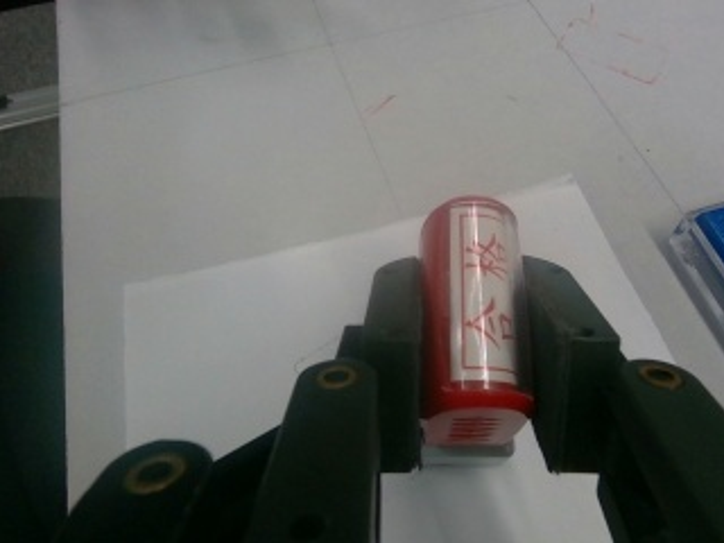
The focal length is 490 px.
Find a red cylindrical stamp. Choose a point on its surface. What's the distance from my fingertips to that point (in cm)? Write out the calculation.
Where the fingertips would meet: at (463, 299), depth: about 11.2 cm
Red cylindrical stamp: at (476, 399), depth: about 8.2 cm
Ahead = object depth - fingertip depth = 8.2 - 11.2 = -3.0 cm
Right of the fingertips: about 0.0 cm
Down from the fingertips: about 1.5 cm
Total distance = sqrt(ahead^2 + right^2 + down^2) = sqrt((-3.0)^2 + 0.0^2 + 1.5^2) = 3.4 cm
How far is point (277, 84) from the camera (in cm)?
19.2
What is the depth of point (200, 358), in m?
0.139
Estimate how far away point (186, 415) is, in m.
0.132
